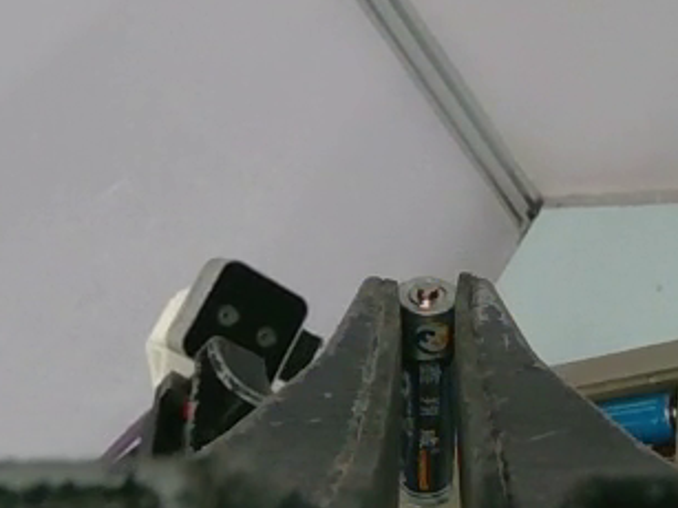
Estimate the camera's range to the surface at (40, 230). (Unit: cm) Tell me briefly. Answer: Depth: 74.8 centimeters.
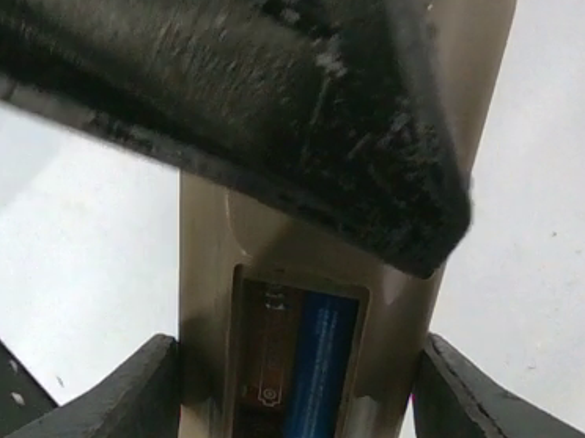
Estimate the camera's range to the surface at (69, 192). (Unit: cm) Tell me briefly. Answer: Depth: 37.7 centimeters.
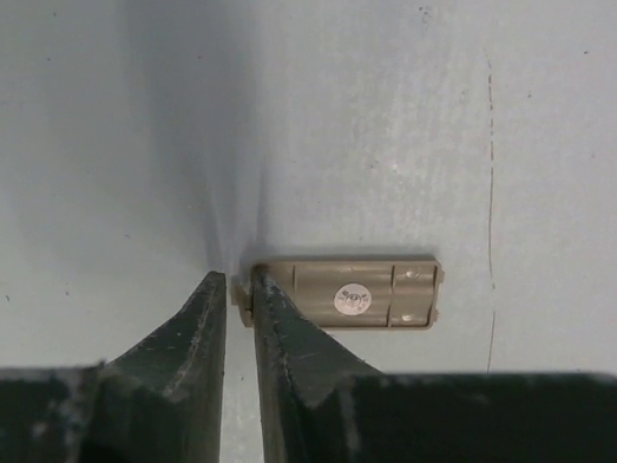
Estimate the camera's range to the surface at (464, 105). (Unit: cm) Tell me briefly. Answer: Depth: 13.8 centimeters.
